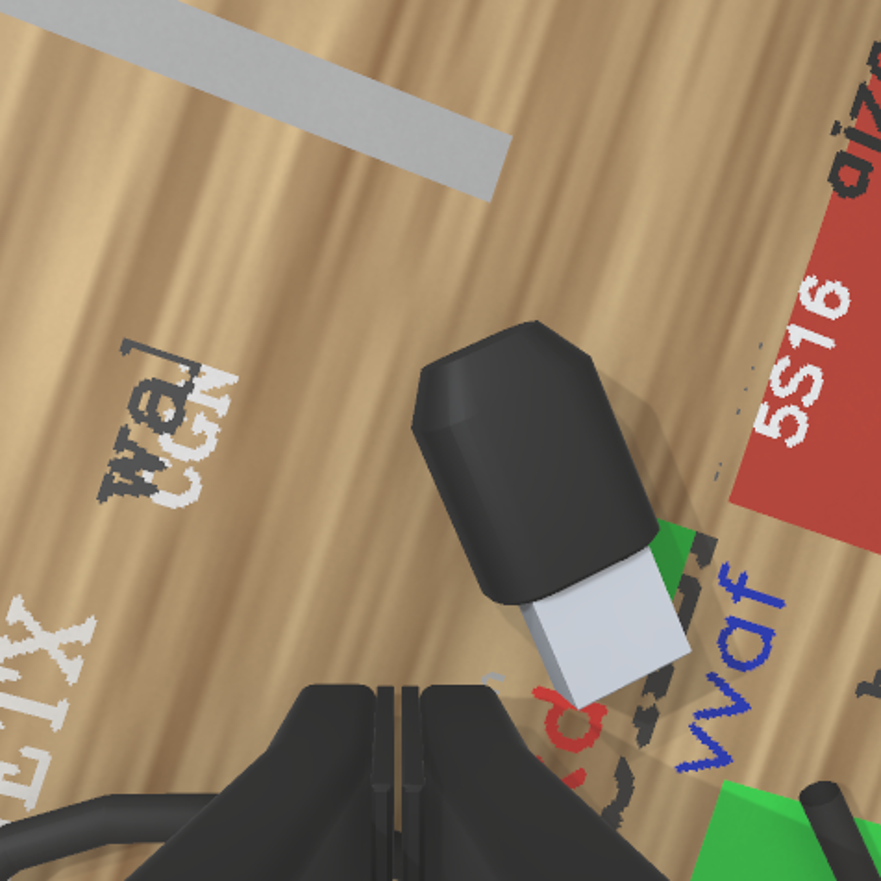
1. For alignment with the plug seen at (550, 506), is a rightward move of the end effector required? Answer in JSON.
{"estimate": true}
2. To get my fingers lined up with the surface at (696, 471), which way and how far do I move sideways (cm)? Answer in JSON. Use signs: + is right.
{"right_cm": 3.8}
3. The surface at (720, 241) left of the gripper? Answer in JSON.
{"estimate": false}
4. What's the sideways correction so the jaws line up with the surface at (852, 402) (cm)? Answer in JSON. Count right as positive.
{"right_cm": 6.0}
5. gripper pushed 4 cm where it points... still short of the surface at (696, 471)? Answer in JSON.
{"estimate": false}
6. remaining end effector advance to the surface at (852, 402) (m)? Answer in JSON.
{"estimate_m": 0.022}
